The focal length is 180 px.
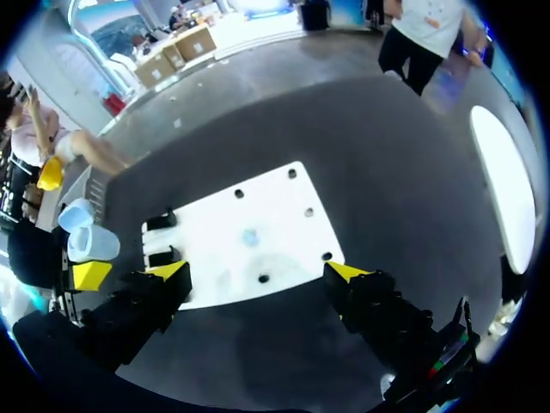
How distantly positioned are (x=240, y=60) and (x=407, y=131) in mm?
2372

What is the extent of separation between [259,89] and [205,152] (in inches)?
58.08

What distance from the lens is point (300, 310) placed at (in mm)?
189

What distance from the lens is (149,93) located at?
2048 mm

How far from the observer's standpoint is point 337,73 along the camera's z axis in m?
1.337

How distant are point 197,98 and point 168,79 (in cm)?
108.4

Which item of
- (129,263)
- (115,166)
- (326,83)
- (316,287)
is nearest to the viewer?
(316,287)

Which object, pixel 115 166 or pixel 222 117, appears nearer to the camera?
pixel 222 117

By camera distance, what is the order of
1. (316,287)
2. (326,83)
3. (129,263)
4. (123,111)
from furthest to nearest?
(123,111) → (326,83) → (129,263) → (316,287)

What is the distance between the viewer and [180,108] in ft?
5.418

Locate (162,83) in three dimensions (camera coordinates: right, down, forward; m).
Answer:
(-1.536, -1.774, 2.028)

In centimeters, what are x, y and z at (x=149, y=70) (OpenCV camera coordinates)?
(-169.0, -190.8, 175.7)

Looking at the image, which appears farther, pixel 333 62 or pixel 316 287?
pixel 333 62

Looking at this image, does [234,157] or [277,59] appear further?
[277,59]

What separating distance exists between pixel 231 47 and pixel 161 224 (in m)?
2.852

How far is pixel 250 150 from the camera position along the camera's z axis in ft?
0.958

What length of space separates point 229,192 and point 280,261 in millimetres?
121

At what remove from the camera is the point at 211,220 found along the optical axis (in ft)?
0.828

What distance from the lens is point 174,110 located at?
1676mm

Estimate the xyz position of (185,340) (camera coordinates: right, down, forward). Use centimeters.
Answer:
(-11.9, 21.1, 19.5)

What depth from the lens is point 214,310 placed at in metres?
0.208

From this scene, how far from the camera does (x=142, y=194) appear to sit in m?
0.316

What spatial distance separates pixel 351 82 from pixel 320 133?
0.186 meters
